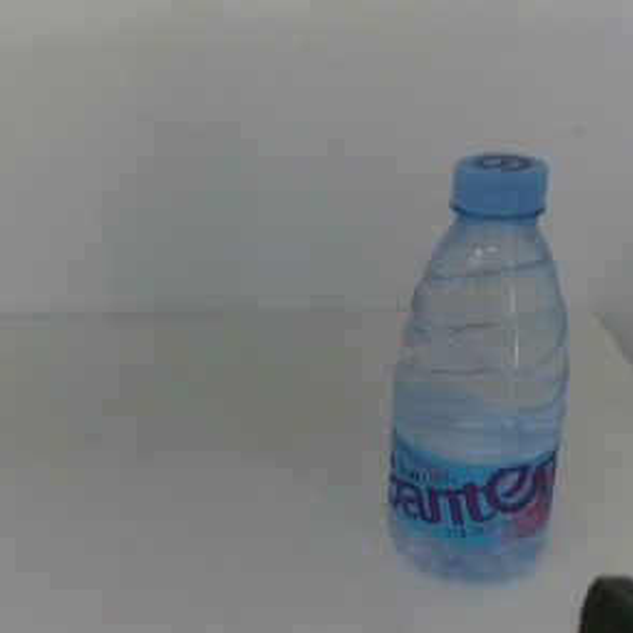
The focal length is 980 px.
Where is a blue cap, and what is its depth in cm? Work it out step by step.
Position in the image: (499, 181)
Edges: (454, 186), (545, 186)
Span in pixels = 545 - 454 = 91 px
True span ≈ 3.0 cm
Distance = focal length · true span / span in pixels = 980 · 3.0 / 91 = 32.3 cm
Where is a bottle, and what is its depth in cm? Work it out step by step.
Position in the image: (486, 360)
Edges: (464, 579), (499, 154)
Span in pixels = √((499 - 464)² + (579 - 154)²) = 426 px
True span ≈ 16.6 cm
Distance = focal length · true span / span in pixels = 980 · 16.6 / 426 = 38.2 cm
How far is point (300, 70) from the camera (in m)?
0.568
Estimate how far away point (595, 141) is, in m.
0.586
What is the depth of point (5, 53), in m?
0.566
